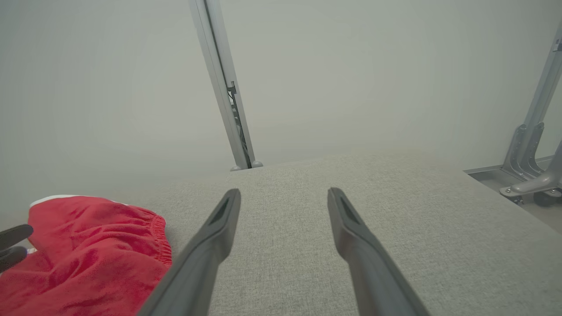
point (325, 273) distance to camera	200mm.
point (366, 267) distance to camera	66mm.
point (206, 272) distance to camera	68mm.
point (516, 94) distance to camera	666mm.
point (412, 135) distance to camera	726mm.
